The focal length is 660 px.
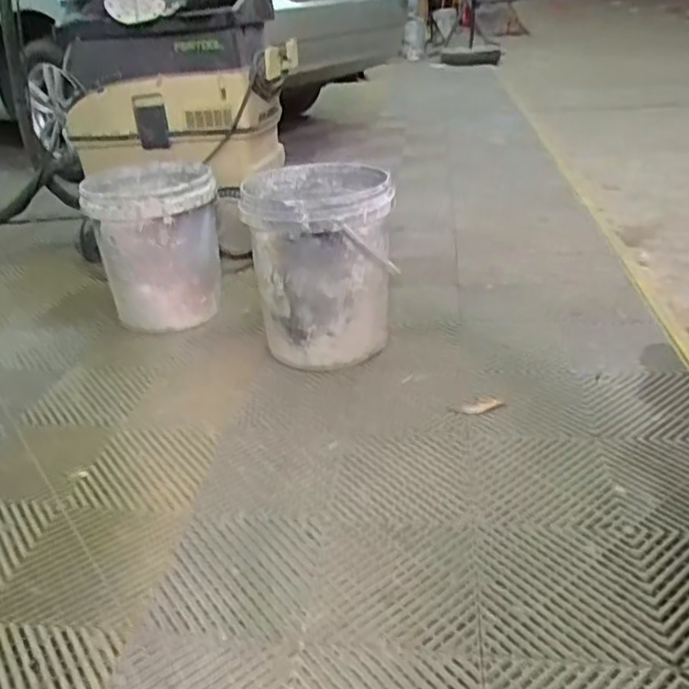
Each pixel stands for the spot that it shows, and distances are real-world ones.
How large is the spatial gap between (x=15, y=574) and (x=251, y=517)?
311 mm

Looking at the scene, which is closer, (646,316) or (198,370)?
(198,370)

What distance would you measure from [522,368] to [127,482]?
28.67 inches

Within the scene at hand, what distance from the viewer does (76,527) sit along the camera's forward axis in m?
0.93

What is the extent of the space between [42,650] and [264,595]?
258 mm

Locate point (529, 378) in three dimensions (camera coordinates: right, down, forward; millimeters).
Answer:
(341, 63, 1209)

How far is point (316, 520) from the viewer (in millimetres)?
917

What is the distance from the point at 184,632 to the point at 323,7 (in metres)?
1.47

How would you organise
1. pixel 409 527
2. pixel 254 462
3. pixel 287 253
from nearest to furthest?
pixel 409 527 → pixel 254 462 → pixel 287 253

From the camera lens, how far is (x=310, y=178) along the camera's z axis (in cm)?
133.4

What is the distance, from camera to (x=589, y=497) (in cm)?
92.9

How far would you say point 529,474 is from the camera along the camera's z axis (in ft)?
3.22

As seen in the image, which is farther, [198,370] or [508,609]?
[198,370]

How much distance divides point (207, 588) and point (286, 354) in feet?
1.77

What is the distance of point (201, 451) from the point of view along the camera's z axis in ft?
3.46

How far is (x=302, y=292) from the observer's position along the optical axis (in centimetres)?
118.5

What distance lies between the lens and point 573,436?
3.430 feet

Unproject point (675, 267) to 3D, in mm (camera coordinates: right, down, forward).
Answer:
(811, -188, 1607)

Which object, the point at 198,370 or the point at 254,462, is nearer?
the point at 254,462

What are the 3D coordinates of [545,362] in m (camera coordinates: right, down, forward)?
(0.384, 0.035, 1.255)

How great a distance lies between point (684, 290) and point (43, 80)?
2.14m

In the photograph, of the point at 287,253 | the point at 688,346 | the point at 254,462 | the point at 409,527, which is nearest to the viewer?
the point at 409,527

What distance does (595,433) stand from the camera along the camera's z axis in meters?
1.05
